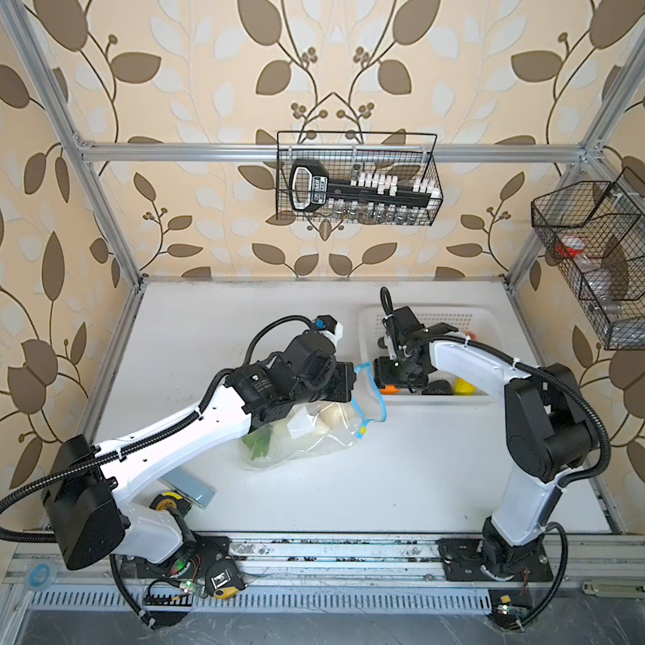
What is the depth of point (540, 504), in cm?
57.0
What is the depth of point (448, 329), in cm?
70.6
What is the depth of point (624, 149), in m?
0.870
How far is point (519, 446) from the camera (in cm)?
52.4
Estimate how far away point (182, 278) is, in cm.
127.2
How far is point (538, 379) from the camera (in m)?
0.539
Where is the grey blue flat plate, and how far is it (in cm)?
(193, 489), 79.7 cm
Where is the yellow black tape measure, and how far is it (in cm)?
(166, 500), 79.7 cm
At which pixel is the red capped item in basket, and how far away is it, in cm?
(573, 246), 82.0 cm
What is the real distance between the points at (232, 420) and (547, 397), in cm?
43.5
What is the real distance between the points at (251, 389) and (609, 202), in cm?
85.1
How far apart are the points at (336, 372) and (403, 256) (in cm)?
65.8
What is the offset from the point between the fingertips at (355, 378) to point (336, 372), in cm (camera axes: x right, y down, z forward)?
-4.4, -2.4, -9.2
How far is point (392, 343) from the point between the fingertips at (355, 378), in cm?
11.5
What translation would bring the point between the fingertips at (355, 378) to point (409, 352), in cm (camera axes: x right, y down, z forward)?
9.1, -5.3, -4.8
